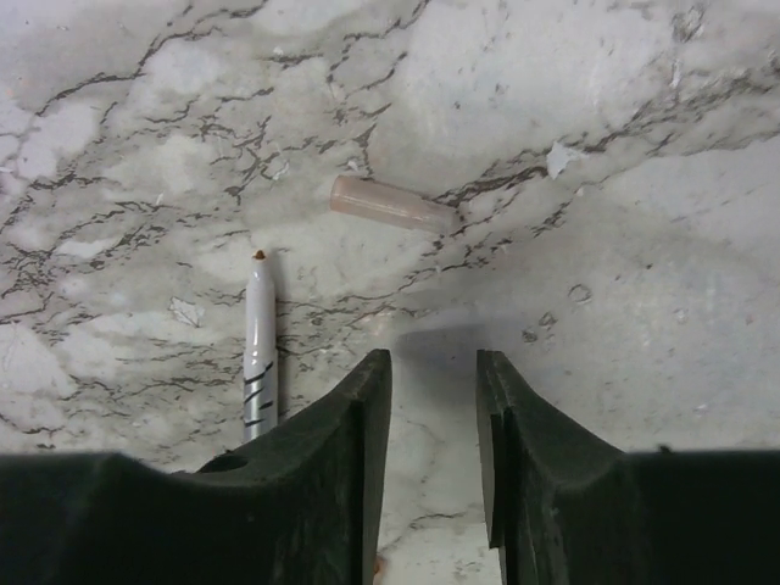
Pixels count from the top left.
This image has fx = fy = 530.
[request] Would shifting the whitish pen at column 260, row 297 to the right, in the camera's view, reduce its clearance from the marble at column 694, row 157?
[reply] yes
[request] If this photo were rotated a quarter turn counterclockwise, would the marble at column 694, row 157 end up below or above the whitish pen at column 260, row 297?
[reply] above
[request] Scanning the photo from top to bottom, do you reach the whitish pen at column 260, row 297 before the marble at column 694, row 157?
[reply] no
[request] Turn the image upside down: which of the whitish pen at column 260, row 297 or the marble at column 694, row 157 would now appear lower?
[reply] the marble
